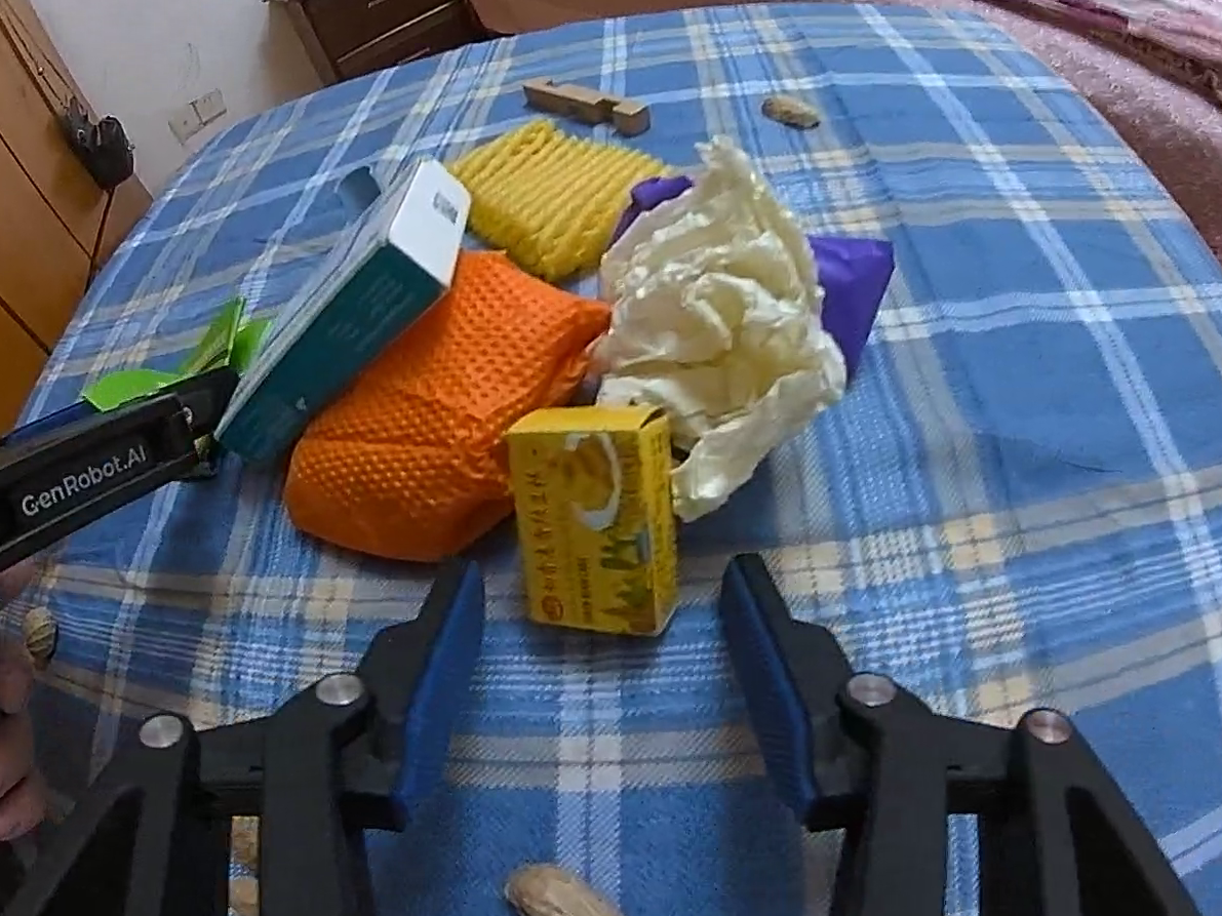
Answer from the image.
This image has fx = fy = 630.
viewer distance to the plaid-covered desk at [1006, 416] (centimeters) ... 13.4
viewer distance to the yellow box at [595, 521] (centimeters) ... 11.2
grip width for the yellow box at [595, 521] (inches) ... 1.2
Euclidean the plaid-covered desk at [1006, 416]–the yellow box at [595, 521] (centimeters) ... 10.7
